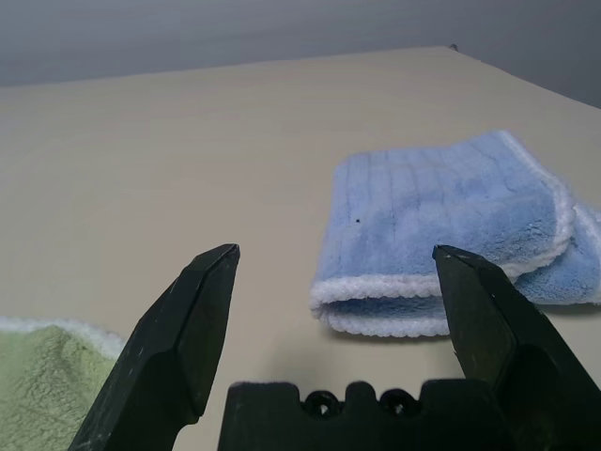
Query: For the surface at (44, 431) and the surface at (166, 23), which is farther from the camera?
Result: The surface at (166, 23).
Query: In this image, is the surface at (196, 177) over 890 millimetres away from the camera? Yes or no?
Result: No.
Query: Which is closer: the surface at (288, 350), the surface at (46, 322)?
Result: The surface at (288, 350).
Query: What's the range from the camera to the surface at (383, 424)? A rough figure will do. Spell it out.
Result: Fifty-eight millimetres.
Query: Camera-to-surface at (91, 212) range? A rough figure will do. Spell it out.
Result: Three hundred eighteen millimetres.
